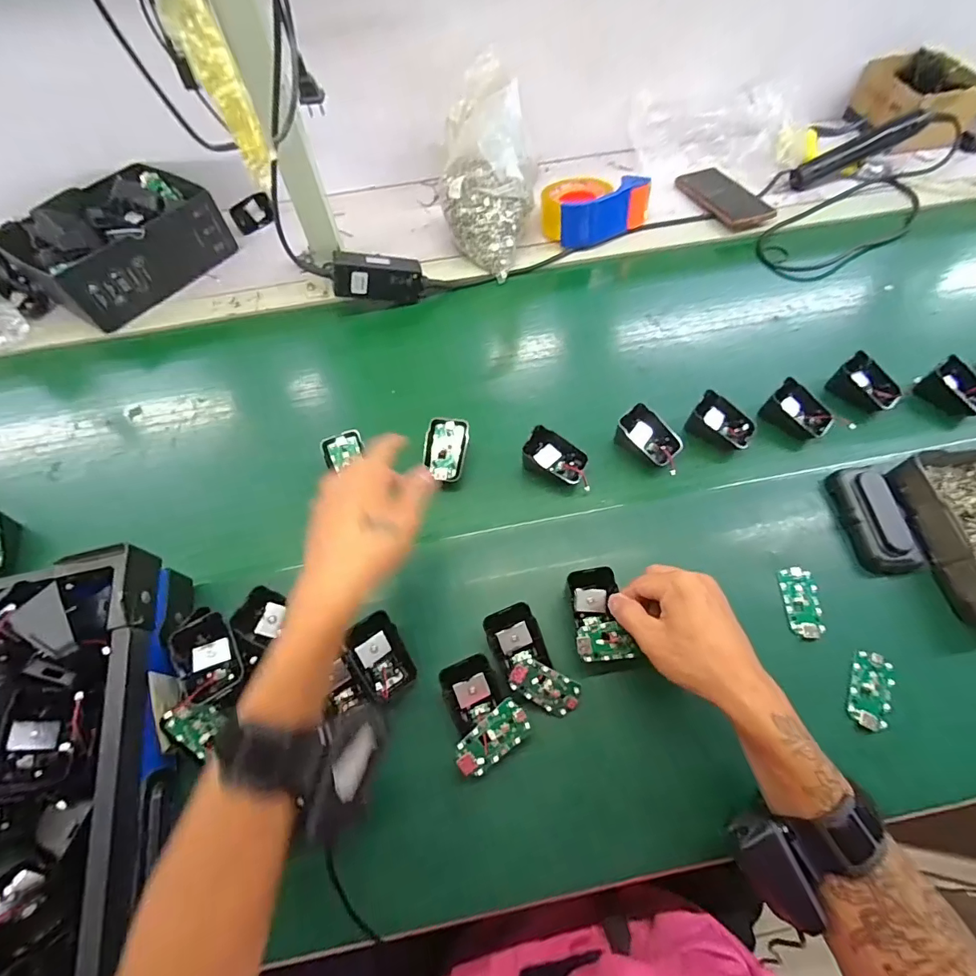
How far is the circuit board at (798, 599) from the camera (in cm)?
43.3
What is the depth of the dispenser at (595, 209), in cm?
70.0
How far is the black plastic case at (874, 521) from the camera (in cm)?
45.4
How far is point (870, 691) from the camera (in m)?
0.397
